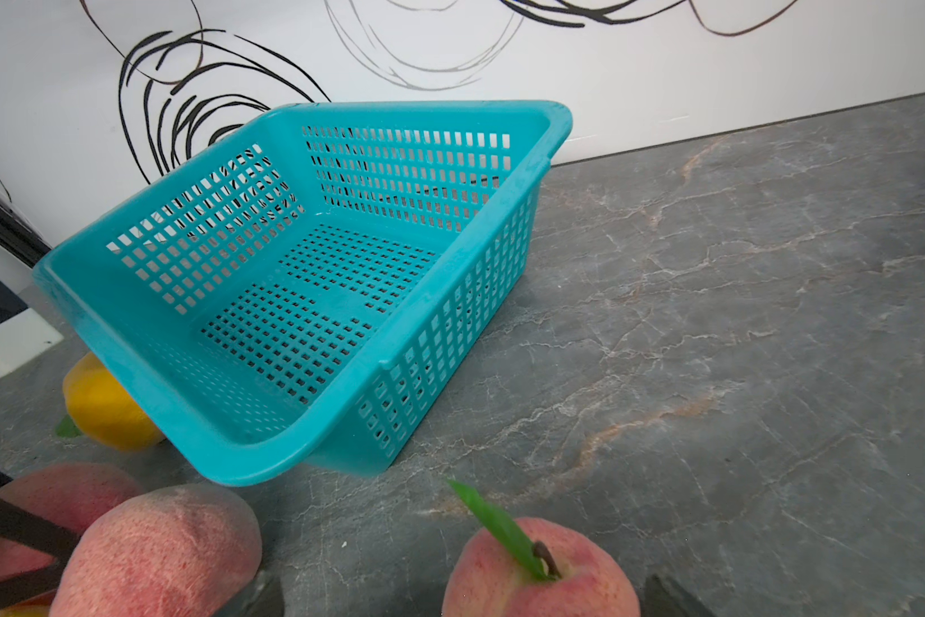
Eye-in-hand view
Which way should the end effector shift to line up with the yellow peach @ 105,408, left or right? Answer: Confirmed: left.
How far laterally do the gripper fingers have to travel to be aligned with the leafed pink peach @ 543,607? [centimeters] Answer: About 2.4 cm right.
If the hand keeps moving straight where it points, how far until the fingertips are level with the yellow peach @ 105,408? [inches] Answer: 5.5 in forward.
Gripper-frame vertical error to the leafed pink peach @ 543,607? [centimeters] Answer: You'd move 3.3 cm down.
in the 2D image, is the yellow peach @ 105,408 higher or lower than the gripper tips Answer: The yellow peach @ 105,408 is higher in the 2D image.
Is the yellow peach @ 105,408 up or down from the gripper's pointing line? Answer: It's down in the gripper's frame.
